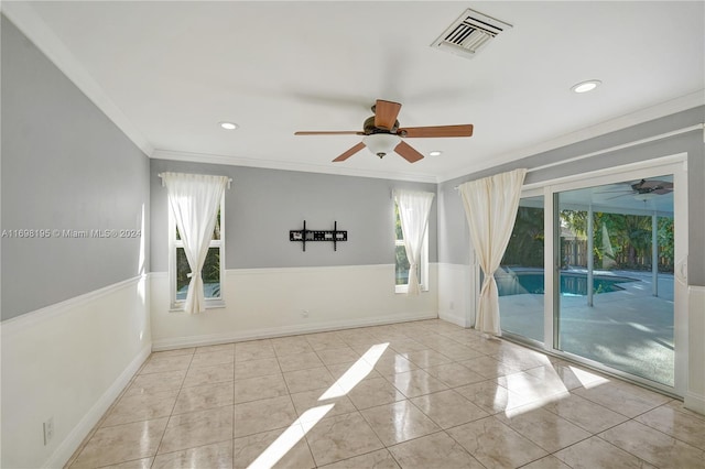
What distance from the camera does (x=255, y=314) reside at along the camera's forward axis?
13.9 ft

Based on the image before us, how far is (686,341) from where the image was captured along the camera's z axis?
250cm

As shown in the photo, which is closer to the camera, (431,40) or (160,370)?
(431,40)

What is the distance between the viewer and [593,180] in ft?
10.5

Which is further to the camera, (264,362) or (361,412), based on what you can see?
(264,362)

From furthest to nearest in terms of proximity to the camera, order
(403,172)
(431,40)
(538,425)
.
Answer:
(403,172)
(538,425)
(431,40)

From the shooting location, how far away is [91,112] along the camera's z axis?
2.26 metres

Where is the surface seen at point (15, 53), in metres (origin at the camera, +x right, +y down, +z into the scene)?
(-1.64, -0.88, 1.50)

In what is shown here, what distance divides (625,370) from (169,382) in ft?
14.4

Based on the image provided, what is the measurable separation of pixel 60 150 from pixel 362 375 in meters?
2.95

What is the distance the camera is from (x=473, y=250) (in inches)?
184

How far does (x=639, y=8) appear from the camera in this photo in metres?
1.52

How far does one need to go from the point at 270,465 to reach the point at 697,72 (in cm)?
377

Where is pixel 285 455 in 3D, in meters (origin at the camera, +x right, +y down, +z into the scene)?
(-0.42, 1.40, 1.95)

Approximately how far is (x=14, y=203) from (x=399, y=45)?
2.16m

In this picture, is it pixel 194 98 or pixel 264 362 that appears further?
pixel 264 362

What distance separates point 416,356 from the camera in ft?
11.8

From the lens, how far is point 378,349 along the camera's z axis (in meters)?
3.80

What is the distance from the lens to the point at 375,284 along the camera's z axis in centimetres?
491

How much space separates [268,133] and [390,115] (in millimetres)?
1573

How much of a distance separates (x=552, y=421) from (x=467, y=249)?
2.70m

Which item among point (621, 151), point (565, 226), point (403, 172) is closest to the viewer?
point (621, 151)

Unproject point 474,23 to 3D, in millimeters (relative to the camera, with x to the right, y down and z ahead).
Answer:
(640, -1109, 1619)
